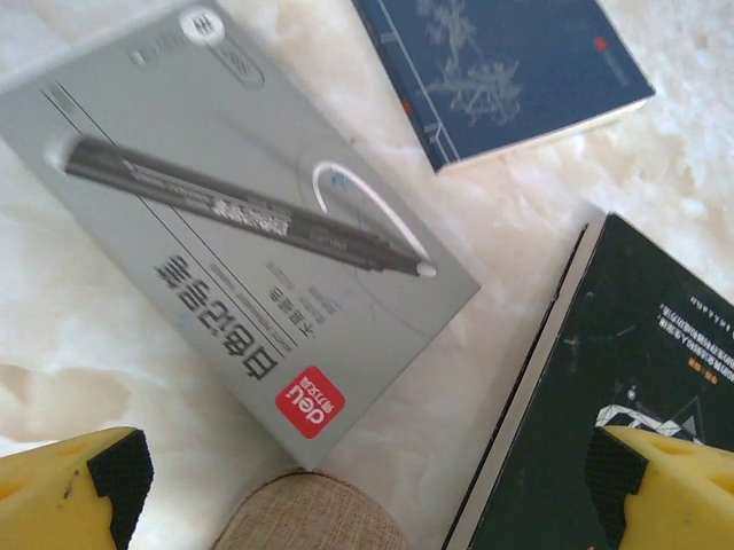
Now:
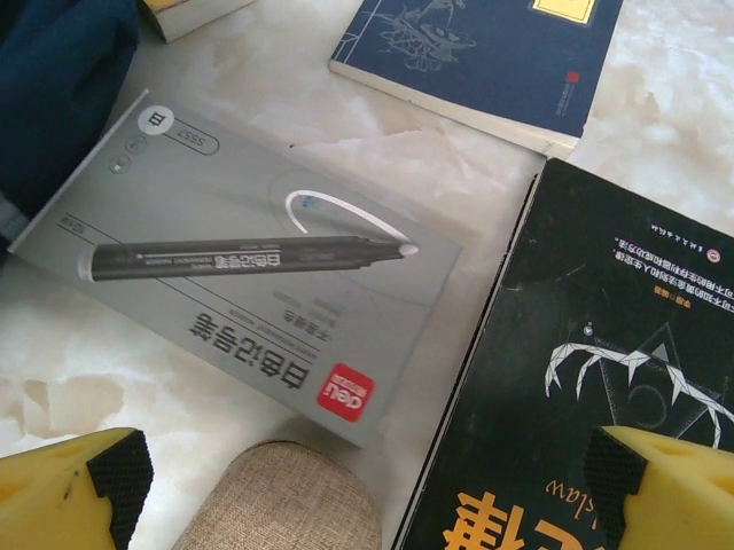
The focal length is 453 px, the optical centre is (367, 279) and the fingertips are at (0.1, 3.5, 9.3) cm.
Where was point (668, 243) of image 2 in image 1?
[703, 317]
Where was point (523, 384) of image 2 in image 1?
[571, 442]
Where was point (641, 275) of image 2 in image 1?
[679, 346]
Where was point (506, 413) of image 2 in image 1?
[553, 471]
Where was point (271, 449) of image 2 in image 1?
[297, 485]
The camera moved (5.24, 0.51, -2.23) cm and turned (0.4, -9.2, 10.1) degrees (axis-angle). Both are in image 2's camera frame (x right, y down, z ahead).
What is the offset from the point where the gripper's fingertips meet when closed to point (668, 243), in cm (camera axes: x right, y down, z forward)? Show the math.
Match in image 1: (703, 317)
Lens distortion: small
Corrected for the turn = (703, 317) rotated by (-0.4, 9.2, -10.1) degrees = (834, 251)
Disparity in x = 834 - 668 = 166 px
Pixels from centre = 834 - 367 = 467 px
Depth = (focal length * move right - pixels from centre * move ahead) / disparity = (453 * 5.24 - 467 * (-2.23)) / 166 = (2373.72 - (-1041.41)) / 166 = 3415.13 / 166 = 20.6 cm
Right of the camera: about 13.9 cm
Down from the camera: about -1.7 cm
From the fingertips = (right, down, depth) - fingertips = (13.9, -1.7, 20.6) - (0.1, 3.5, 9.3) = (13.8, -5.2, 11.3) cm
Would the fingertips close on that exact spot? no
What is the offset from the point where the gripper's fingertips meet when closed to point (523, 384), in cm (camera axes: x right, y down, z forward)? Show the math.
Match in image 1: (571, 442)
Lens distortion: small
Corrected for the turn = (571, 442) rotated by (-0.4, 9.2, -10.1) degrees = (696, 413)
Disparity in x = 696 - 523 = 173 px
Pixels from centre = 696 - 367 = 329 px
Depth = (focal length * move right - pixels from centre * move ahead) / disparity = (453 * 5.24 - 329 * (-2.23)) / 173 = (2373.72 - (-733.67)) / 173 = 3107.39 / 173 = 18.0 cm
Right of the camera = (x - centre x) * depth / focal length = (523 - 367) * 18.0 / 453 = 6.2 cm
Down from the camera = (y - centre y) * depth / focal length = (384 - 279) * 18.0 / 453 = 4.2 cm
From the fingertips = (right, down, depth) - fingertips = (6.2, 4.2, 18.0) - (0.1, 3.5, 9.3) = (6.1, 0.7, 8.7) cm
Would the fingertips close on that exact spot? no
